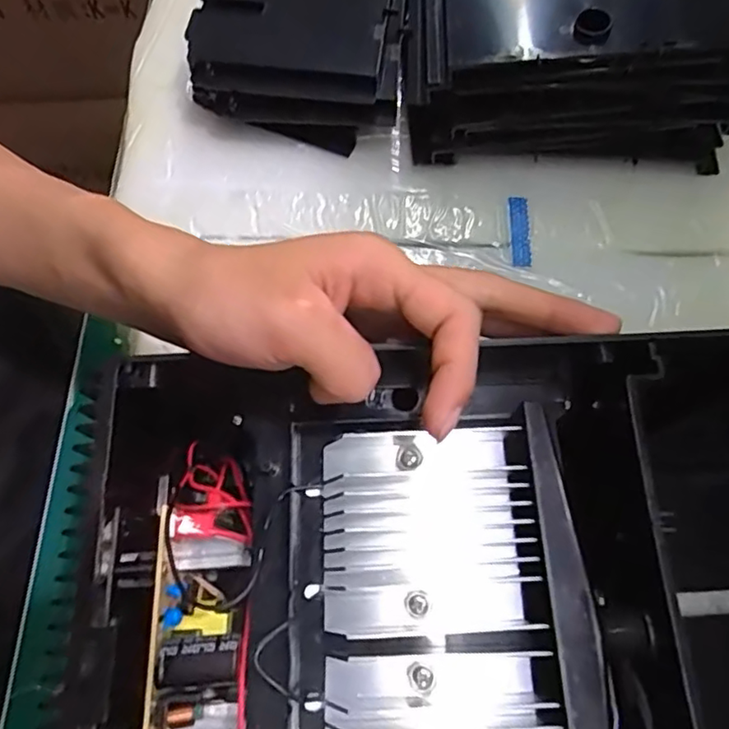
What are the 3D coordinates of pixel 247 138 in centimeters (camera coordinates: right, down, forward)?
(-7.9, -15.3, 40.1)

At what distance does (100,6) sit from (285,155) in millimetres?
448

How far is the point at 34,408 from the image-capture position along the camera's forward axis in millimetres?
378

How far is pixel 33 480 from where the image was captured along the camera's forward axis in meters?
0.37

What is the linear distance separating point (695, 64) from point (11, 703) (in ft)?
1.57

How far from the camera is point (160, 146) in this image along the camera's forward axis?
0.39m

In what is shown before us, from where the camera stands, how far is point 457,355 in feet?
0.63

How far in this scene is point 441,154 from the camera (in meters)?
0.37

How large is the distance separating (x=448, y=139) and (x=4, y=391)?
0.31 meters

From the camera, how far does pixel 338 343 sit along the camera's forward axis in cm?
19.5

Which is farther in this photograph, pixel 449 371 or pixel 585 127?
pixel 585 127

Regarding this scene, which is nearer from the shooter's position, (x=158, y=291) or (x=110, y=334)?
(x=158, y=291)

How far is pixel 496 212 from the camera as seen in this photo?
377mm

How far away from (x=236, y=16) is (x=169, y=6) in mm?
100

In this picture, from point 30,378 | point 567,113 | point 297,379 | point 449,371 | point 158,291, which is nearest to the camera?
point 449,371

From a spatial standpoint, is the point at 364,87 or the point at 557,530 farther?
the point at 364,87

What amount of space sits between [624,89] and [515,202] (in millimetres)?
88

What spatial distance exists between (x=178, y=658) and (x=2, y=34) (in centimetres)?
75.5

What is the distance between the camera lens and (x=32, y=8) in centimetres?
66.1

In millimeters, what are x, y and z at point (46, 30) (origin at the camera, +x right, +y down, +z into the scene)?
(-366, -386, 683)

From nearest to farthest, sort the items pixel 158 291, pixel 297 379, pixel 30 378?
pixel 158 291, pixel 297 379, pixel 30 378

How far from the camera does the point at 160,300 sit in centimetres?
21.1

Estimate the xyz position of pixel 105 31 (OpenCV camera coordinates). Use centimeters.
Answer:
(-30.2, -38.9, 69.0)
